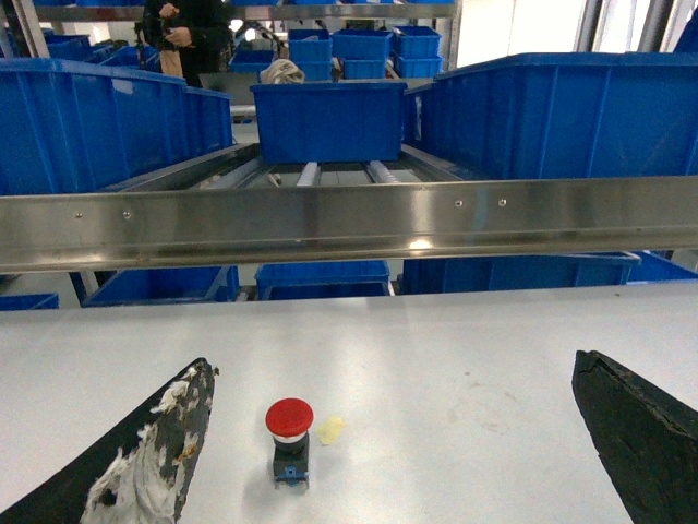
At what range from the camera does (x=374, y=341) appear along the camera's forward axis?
549 millimetres

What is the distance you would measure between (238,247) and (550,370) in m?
0.403

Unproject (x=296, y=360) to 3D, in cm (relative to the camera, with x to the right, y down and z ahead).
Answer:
(-7.4, 10.7, 51.6)

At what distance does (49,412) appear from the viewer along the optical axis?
447 mm

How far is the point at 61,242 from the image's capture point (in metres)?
0.544

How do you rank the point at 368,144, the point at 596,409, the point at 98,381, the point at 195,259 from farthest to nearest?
the point at 368,144 → the point at 195,259 → the point at 98,381 → the point at 596,409

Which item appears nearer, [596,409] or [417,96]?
[596,409]

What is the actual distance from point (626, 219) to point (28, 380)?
29.56 inches

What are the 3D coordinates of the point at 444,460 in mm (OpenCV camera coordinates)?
(78, 173, 396)

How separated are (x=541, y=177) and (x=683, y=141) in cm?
18.9

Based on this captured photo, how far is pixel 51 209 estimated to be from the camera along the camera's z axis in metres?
0.523

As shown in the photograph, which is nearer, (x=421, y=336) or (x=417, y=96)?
(x=421, y=336)

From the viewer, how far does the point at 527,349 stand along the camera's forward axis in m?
0.533

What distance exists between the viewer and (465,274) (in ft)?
3.021

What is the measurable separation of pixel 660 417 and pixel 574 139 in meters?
0.560

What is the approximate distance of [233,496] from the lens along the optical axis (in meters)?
0.362

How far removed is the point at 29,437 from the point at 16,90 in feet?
1.216

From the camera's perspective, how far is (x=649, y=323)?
22.81 inches

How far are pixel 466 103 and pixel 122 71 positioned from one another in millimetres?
537

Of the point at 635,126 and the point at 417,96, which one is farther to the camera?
the point at 417,96

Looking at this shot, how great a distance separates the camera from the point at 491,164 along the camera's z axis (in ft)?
2.122

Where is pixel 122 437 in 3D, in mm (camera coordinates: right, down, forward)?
(-39, 27, 71)

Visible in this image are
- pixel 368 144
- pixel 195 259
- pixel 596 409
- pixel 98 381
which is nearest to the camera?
pixel 596 409
